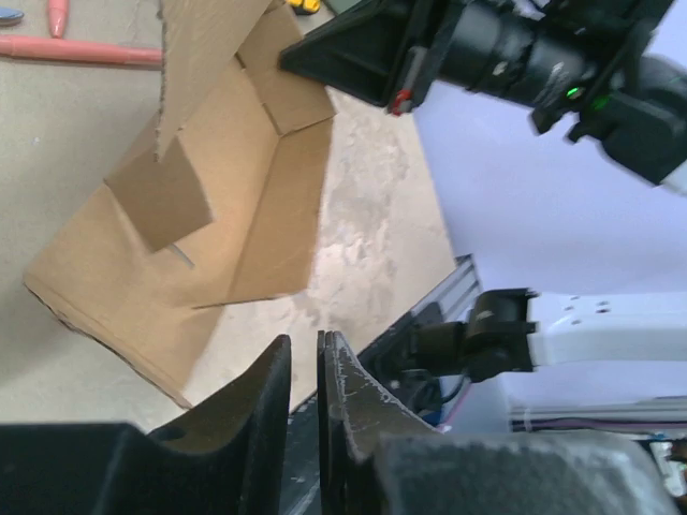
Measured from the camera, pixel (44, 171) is 262 millimetres away.
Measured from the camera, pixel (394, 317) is 567 millimetres away.
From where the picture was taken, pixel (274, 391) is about 99 millimetres away.
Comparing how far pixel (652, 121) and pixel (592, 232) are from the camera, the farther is pixel (592, 232).
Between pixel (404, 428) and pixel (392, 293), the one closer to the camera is pixel (404, 428).
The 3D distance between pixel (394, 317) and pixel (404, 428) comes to 494 millimetres.
